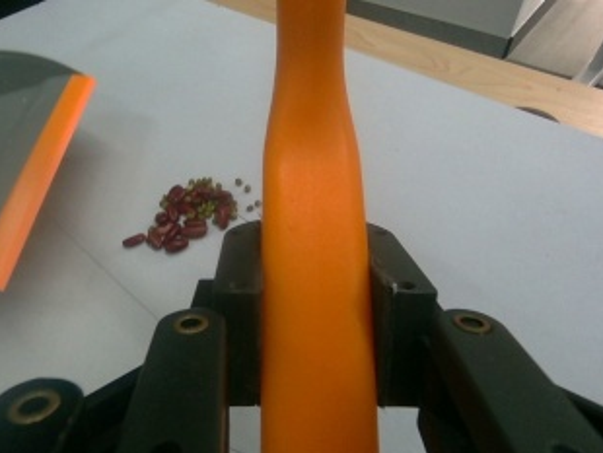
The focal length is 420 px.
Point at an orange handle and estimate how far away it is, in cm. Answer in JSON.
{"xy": [318, 403], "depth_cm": 7.5}
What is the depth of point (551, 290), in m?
0.227
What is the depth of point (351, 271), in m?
0.084
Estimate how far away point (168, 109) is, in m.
0.356
